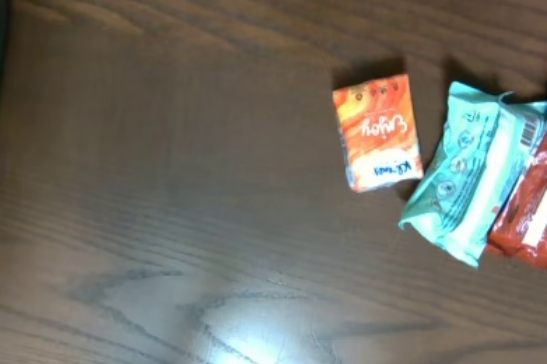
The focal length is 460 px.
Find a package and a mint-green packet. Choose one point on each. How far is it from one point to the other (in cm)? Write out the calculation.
Package: pixel (375, 112), depth ≈ 31.4 cm
Mint-green packet: pixel (494, 130), depth ≈ 30.3 cm
Difference in the image plane ≈ 7.8 cm
Depth difference = 31.4 - 30.3 = 1.1 cm
Total distance = √(difference in the image plane² + depth difference²) = √(7.8² + 1.1²) = 7.9 cm
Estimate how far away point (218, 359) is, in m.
0.397
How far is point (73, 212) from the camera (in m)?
0.385
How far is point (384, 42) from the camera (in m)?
0.337
